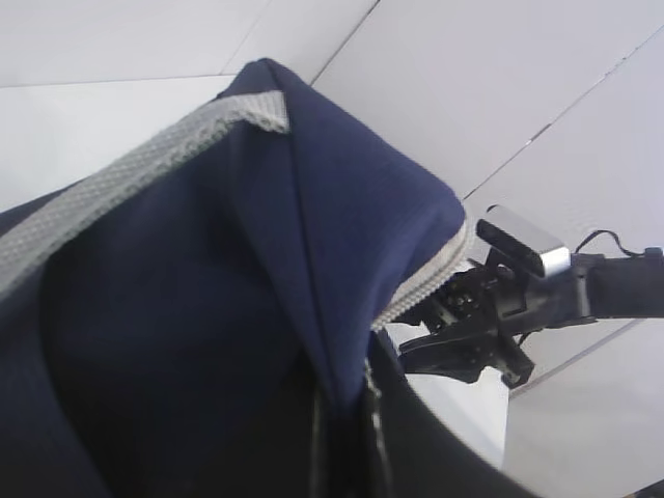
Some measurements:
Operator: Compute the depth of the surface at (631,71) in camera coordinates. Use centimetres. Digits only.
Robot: 71.0
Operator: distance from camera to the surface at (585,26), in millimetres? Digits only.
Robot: 716
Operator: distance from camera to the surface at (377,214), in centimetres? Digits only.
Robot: 10.7
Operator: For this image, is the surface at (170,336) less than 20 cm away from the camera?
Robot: Yep.
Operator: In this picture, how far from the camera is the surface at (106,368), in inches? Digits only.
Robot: 5.0
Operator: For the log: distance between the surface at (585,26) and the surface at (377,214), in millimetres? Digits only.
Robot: 754
